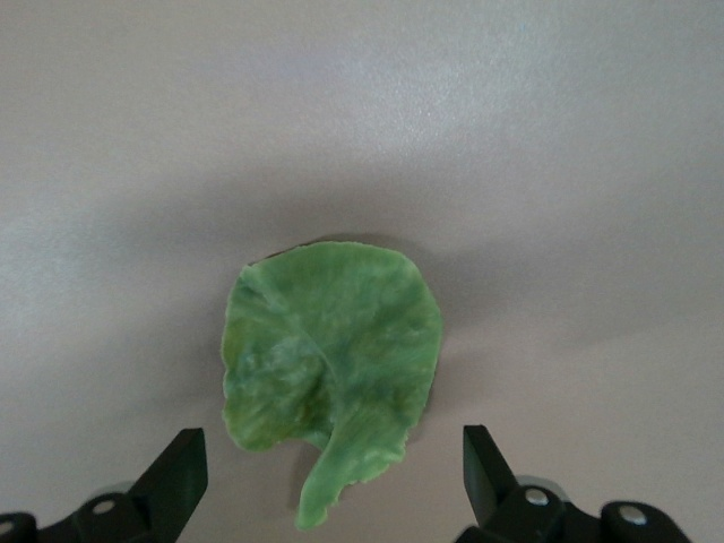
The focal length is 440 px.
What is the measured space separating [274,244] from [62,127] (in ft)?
0.34

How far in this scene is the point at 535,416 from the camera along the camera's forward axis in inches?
8.67

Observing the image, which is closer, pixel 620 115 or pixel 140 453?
pixel 620 115

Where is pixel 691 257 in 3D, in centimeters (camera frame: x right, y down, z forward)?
(14.9, -0.7, 19.8)

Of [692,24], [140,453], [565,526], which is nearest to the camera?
[565,526]

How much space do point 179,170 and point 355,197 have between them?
0.256 feet

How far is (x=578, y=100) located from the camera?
18.1cm

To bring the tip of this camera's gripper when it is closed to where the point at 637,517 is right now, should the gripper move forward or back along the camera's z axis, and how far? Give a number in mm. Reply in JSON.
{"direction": "back", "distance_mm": 71}

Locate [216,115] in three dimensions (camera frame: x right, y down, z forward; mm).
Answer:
(-63, -67, 184)

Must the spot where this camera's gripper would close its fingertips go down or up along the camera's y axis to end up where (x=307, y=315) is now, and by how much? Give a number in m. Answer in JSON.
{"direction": "up", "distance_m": 0.040}

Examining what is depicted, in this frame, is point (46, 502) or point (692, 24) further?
point (46, 502)

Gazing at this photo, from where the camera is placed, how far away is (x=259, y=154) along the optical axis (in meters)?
0.19

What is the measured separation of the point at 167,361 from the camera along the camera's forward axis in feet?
0.70

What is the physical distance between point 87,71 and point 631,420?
29.9 centimetres

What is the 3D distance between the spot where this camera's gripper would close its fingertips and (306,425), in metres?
0.06

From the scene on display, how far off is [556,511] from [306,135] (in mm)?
159

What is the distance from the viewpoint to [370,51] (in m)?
0.18

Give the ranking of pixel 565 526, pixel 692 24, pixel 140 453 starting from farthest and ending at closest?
pixel 140 453, pixel 692 24, pixel 565 526

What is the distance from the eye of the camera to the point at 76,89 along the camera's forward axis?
7.16 inches

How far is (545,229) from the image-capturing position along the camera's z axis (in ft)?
0.64

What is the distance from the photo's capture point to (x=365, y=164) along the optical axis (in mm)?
189

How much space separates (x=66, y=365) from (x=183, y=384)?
59 millimetres

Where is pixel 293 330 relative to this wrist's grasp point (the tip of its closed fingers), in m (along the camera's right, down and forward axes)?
(-0.023, -0.032, 0.044)

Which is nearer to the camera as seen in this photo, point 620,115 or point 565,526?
point 565,526

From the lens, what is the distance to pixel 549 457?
22.6 cm

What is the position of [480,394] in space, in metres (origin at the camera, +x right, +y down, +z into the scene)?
(0.057, 0.060, 0.217)

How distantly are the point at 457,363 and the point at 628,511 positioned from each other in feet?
0.39
